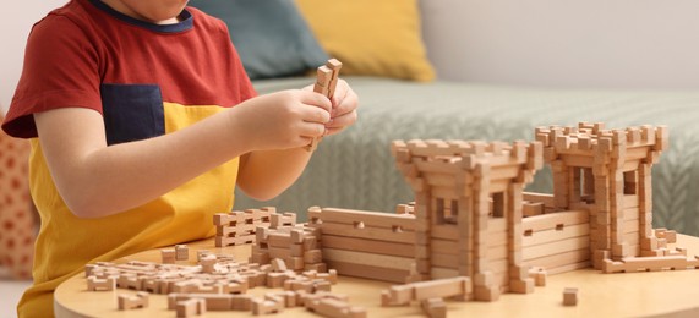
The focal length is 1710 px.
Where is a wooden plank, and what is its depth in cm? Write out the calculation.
Pixel: (369, 218)
Edge pixels: (321, 214), (414, 223)
Size in pixels = sqrt((414 - 321)**2 + (223 - 214)**2) = 93 px
Actual size ~ 10.3 cm
Distance from the camera = focal length * actual size / size in pixels = 1710 * 10.3 / 93 = 189.4 cm
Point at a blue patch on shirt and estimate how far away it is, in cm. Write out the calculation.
Pixel: (132, 111)
Edge pixels: (102, 107), (164, 118)
Size in pixels = sqrt((164 - 102)**2 + (118 - 107)**2) = 63 px
Actual size ~ 8.1 cm
Distance from the camera = focal length * actual size / size in pixels = 1710 * 8.1 / 63 = 219.9 cm
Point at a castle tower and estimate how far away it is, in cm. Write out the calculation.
Pixel: (470, 209)
Edge pixels: (452, 141), (493, 299)
Size in pixels = sqrt((493 - 452)**2 + (299 - 141)**2) = 163 px
Actual size ~ 16.9 cm
Distance from the camera = focal length * actual size / size in pixels = 1710 * 16.9 / 163 = 177.3 cm
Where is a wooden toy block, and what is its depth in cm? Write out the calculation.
Pixel: (326, 86)
Edge pixels: (310, 151), (332, 59)
Size in pixels = sqrt((332 - 310)**2 + (151 - 59)**2) = 95 px
Actual size ~ 10.8 cm
Distance from the camera = focal length * actual size / size in pixels = 1710 * 10.8 / 95 = 194.4 cm
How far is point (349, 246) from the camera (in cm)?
190.3
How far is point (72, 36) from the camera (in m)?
2.148
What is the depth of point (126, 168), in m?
2.009
